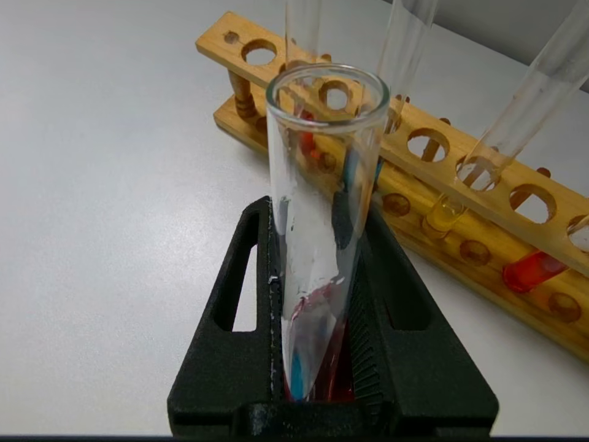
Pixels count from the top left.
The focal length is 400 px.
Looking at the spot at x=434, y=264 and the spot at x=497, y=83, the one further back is the spot at x=497, y=83.
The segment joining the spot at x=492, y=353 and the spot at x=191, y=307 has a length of one hundred ninety-six millimetres.
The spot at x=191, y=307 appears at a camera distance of two hundred sixty-six millimetres.
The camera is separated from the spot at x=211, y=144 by three hundred twenty-seven millimetres.
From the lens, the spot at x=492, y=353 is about two hundred fifty-five millimetres away.
